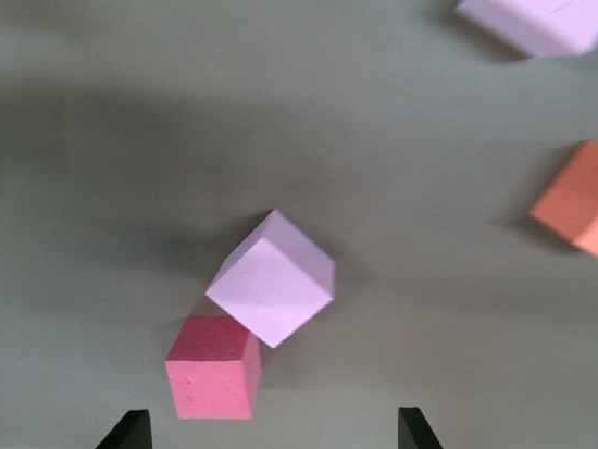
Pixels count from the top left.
If this photo were flipped horizontally, which side of the pink block @ x=274, y=282 would the pink-red foam cube @ x=594, y=206 appear on, right or left? Return JSON. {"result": "left"}
Where, right or left, would the pink-red foam cube @ x=594, y=206 be in a top-bottom flipped copy of the picture? Return JSON. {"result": "right"}
If the pink block @ x=274, y=282 is tapped gently on its left side as the camera sees it, so it shifts a bit, are the pink foam cube @ x=545, y=27 and the pink block @ x=274, y=282 closer together or further apart afterwards? Return JSON. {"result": "closer together"}
